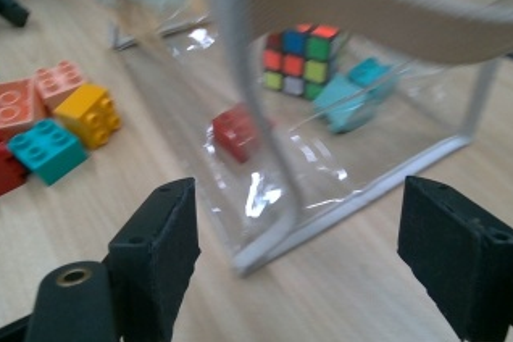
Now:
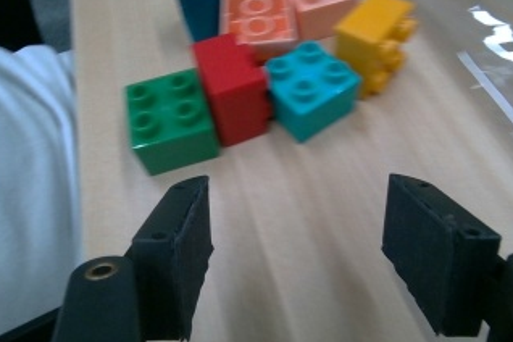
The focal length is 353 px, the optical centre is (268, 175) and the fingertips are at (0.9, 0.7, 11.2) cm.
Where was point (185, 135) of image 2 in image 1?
out of view
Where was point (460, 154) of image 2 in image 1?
[152, 173]
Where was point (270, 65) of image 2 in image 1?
[13, 140]
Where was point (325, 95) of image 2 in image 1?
[52, 154]
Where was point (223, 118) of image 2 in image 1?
out of view
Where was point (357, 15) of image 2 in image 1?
[67, 101]
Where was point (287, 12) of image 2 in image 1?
[31, 100]
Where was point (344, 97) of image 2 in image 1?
[69, 152]
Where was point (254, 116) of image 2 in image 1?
[8, 175]
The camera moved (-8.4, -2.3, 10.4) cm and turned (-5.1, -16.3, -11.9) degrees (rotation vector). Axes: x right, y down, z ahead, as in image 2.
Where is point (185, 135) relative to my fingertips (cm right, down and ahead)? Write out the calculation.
In image 1: out of view, so can't triangulate
Depth by eye ≈ 13.3 cm
Right of the camera = (x − centre x) × depth ÷ focal length = (185 − 268) × 13.3 ÷ 353 = -3.1 cm
Down from the camera = (y − centre y) × depth ÷ focal length = (135 − 175) × 13.3 ÷ 353 = -1.5 cm
From the fingertips = (right, down, depth) − fingertips = (-3.1, -1.5, 13.3) − (0.9, 0.7, 11.2) = (-4.0, -2.2, 2.1) cm
Would the fingertips close on that exact spot? no
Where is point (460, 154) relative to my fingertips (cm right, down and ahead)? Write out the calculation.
In image 1: (152, 173)
Lens distortion: small
Corrected for the turn = (152, 173) rotated by (5.1, 16.3, 11.9) degrees = (261, 130)
Shift in x = 261 − 460 = -199 px
Pixels from centre = 261 − 268 = -7 px
Depth = (focal length × move right − pixels from centre × move ahead) ÷ shift = (353 × (-8.4) − (-7) × 10.4) ÷ (-199) = (-2965.2 − (-72.8)) ÷ (-199) = -2892.4 ÷ (-199) = 14.5 cm
Right of the camera = (x − centre x) × depth ÷ focal length = (460 − 268) × 14.5 ÷ 353 = 7.9 cm
Down from the camera = (y − centre y) × depth ÷ focal length = (154 − 175) × 14.5 ÷ 353 = -0.9 cm
From the fingertips = (right, down, depth) − fingertips = (7.9, -0.9, 14.5) − (0.9, 0.7, 11.2) = (7.0, -1.6, 3.3) cm
Would the fingertips close on that exact spot? no
